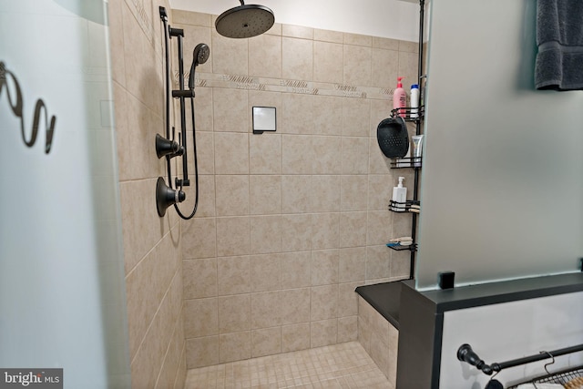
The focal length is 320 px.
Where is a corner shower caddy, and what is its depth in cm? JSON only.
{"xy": [412, 161], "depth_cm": 176.3}
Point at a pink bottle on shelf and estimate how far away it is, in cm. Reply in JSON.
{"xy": [400, 98], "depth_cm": 173.0}
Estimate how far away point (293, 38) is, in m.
1.613
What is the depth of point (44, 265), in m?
0.644
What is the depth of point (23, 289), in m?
0.609
